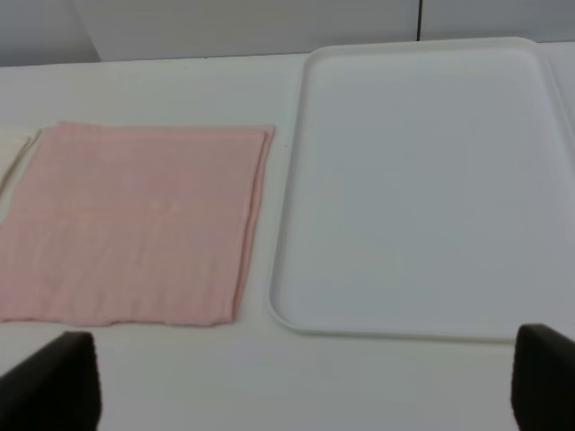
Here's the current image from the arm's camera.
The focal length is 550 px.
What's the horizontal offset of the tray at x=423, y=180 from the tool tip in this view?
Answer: 0.136 m right.
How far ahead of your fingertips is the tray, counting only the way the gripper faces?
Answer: 0.388 m.
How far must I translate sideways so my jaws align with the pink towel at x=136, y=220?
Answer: 0.134 m left.
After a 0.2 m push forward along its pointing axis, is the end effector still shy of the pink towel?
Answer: Yes.
